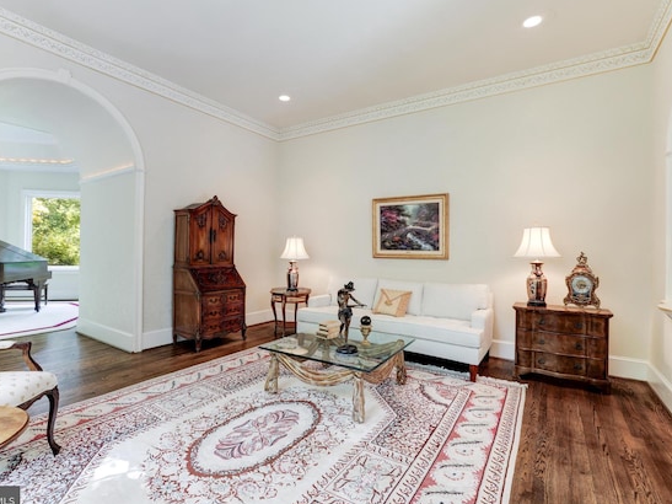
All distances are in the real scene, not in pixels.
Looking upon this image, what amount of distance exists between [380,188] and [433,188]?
0.77 metres

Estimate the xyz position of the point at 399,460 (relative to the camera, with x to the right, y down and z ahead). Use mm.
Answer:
(373, 1222, 2106)

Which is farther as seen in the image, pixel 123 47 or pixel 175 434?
pixel 123 47

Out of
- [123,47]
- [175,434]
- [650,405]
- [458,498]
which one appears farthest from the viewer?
[123,47]

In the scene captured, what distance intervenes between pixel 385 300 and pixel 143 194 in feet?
10.4

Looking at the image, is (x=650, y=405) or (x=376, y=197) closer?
(x=650, y=405)

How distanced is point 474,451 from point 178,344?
12.0ft

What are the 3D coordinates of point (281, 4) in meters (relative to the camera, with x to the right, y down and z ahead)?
(-0.45, -2.07, 2.97)

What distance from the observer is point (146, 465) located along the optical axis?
1992 mm

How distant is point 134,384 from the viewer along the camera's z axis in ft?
10.5

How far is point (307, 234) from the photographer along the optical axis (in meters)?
5.80

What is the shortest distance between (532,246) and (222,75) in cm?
393

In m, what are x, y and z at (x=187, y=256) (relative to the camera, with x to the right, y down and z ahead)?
(-1.86, 0.05, 4.41)

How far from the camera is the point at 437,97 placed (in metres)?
4.63

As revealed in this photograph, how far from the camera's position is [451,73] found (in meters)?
4.15

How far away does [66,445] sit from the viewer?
2.16 metres

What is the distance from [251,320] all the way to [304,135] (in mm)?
3120

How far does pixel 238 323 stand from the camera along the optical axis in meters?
4.73

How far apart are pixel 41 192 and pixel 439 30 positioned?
879cm

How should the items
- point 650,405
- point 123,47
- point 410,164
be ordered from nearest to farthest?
point 650,405
point 123,47
point 410,164

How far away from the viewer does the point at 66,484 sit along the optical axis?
1.80m

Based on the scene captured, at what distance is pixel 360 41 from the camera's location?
3481 millimetres

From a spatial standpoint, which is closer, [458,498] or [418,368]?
[458,498]
